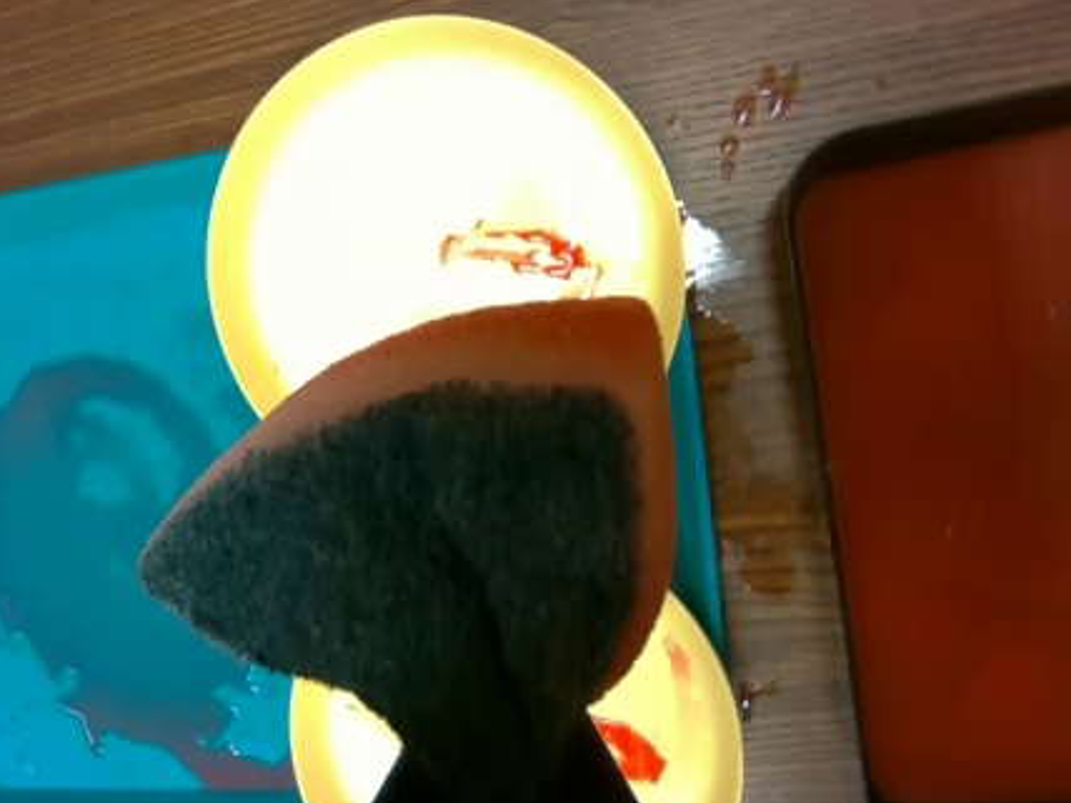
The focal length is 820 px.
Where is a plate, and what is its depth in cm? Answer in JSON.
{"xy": [441, 128], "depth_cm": 30.9}
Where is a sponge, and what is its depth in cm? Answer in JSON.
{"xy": [419, 544], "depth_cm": 8.3}
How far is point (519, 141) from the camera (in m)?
0.304
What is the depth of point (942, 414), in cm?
30.1
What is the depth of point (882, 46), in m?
0.290
